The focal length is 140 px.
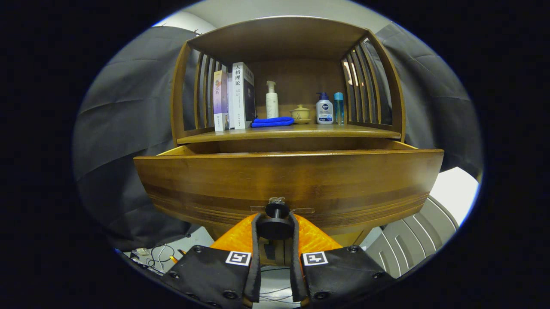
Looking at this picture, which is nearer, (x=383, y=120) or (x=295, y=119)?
(x=383, y=120)

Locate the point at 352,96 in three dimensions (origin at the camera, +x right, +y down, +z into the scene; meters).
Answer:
(0.299, -0.296, 0.460)

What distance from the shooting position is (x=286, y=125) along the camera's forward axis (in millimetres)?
425

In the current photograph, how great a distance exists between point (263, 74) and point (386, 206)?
0.660 m

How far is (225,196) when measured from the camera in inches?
6.46

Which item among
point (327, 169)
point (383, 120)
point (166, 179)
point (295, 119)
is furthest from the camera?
point (295, 119)

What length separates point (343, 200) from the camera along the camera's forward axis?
152 millimetres

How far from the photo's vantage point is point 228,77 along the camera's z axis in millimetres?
384

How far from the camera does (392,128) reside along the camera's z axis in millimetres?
248

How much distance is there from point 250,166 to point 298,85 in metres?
0.532

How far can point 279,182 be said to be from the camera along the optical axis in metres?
0.149

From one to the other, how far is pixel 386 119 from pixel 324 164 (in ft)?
1.011

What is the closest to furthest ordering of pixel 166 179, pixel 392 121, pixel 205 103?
pixel 166 179
pixel 392 121
pixel 205 103

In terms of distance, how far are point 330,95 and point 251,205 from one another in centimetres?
57.2

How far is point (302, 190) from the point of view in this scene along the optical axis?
150mm

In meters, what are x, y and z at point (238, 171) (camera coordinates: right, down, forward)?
(-0.044, 0.014, 0.150)

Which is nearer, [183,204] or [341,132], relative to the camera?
[183,204]

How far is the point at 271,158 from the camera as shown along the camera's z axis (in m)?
0.141

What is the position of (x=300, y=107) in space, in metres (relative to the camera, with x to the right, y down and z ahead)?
(0.082, -0.227, 0.485)

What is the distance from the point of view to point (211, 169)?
0.153m

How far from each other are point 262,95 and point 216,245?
0.604 m

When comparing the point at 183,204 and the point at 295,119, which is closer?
the point at 183,204

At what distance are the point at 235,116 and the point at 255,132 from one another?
0.168m
